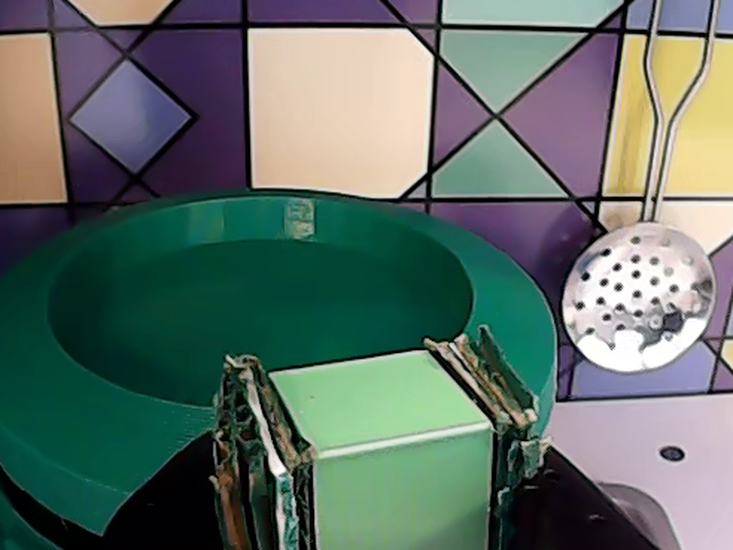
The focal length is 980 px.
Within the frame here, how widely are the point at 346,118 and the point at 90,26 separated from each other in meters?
0.091

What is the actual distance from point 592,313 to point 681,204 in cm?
5.5

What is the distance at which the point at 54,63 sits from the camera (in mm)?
322

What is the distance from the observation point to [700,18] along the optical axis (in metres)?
0.335

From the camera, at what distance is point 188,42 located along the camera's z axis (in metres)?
0.323

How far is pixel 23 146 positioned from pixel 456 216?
0.156 m

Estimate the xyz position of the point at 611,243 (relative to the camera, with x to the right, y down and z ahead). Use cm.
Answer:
(9.1, -1.2, 36.1)

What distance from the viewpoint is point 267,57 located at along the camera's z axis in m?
0.328

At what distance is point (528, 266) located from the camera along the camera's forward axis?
14.75 inches

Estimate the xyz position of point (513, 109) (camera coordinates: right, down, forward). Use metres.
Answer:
(0.052, -0.059, 0.345)

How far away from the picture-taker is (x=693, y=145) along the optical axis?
1.174 feet

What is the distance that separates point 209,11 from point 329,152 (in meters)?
0.064

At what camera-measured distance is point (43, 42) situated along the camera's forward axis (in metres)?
0.319

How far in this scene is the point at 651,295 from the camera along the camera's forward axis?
0.364m

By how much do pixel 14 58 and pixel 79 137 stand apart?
3.4 centimetres

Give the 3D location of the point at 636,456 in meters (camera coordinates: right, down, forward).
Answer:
(0.105, 0.071, 0.375)

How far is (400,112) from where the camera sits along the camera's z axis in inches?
13.45

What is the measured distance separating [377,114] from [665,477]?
174 millimetres
